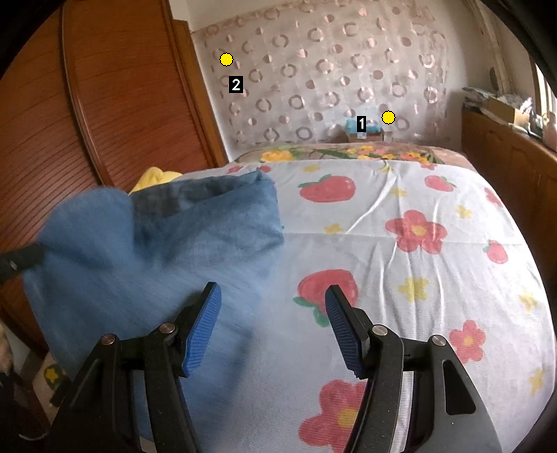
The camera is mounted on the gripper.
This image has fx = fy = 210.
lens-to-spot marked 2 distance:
1.567 m
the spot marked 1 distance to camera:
1.492 m
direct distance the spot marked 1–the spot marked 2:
1.626 m
